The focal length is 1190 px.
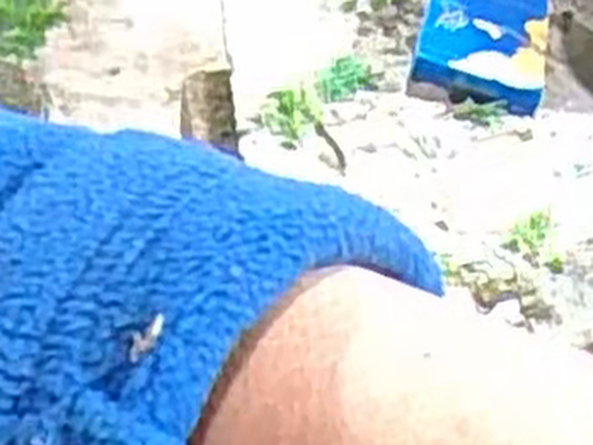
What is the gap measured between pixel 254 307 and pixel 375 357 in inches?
0.63

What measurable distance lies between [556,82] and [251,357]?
0.40 metres

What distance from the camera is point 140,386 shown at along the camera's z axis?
14.3 centimetres

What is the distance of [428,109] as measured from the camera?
0.50 metres

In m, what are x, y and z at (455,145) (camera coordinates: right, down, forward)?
(0.065, -0.031, 0.486)

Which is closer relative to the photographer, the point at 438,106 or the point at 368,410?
the point at 368,410

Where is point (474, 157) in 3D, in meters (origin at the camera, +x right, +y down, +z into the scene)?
(0.072, -0.026, 0.481)

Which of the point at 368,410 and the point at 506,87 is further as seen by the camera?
the point at 506,87

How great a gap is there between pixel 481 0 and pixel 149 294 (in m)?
0.40

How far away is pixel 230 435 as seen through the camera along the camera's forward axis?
14.7 cm

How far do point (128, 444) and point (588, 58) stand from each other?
44.4 cm

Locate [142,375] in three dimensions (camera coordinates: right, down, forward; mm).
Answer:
(-18, 18, 143)

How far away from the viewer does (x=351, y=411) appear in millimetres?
141

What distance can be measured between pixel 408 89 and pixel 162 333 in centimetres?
37.4

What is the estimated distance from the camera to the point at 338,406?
142mm

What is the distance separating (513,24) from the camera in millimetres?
525

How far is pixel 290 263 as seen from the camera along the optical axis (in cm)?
15.5

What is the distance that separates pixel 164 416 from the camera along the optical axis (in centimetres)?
14.1

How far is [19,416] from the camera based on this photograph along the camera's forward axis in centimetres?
14.7
